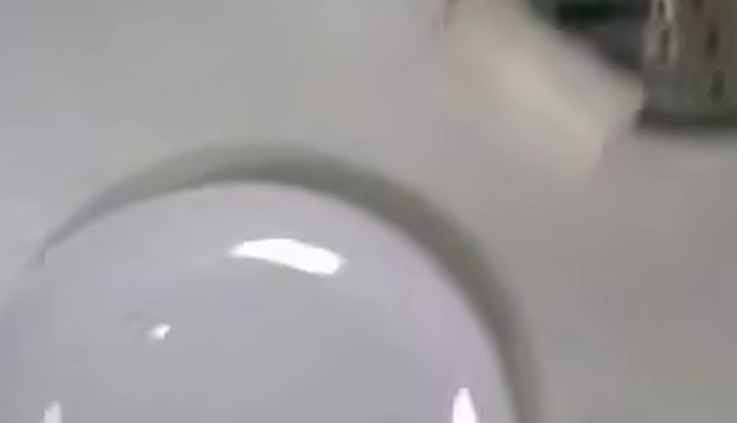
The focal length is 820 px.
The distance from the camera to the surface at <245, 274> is 0.505 m.
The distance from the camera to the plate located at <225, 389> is 0.509 m.
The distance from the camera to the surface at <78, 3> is 0.511 m.
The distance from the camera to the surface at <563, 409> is 0.514 m.
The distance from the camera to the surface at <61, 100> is 0.512 m.
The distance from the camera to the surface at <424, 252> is 0.508 m.
